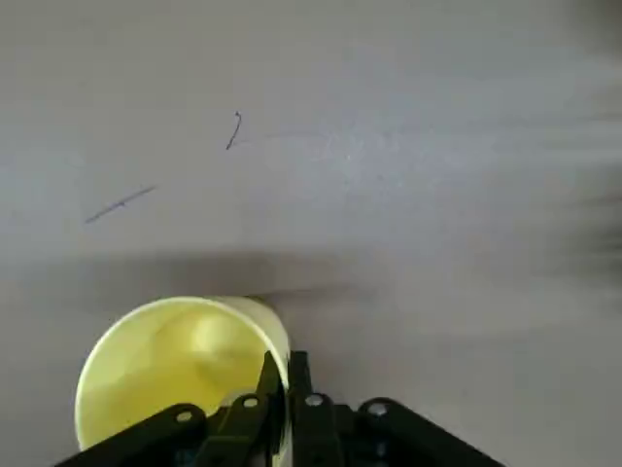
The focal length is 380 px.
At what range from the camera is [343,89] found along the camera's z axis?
202 mm

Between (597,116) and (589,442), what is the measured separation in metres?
0.182

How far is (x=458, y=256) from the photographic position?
0.207m

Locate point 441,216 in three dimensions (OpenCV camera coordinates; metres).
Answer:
(0.071, -0.010, 0.206)

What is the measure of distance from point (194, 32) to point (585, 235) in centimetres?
24.0

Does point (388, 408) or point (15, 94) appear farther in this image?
point (15, 94)

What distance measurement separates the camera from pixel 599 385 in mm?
210

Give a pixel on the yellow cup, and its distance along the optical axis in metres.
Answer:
(174, 371), 0.179 metres

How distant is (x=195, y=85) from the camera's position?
0.202 meters

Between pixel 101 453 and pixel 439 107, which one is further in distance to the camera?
pixel 439 107

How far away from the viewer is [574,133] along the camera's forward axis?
0.203 meters

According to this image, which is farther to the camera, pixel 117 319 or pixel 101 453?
pixel 117 319

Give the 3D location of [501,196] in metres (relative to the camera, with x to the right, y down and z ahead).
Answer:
(0.104, -0.021, 0.205)

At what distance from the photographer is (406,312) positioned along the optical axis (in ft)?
0.685

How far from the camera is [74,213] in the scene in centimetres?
20.6

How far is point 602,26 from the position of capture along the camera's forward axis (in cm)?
20.0

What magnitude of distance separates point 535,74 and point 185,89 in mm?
190
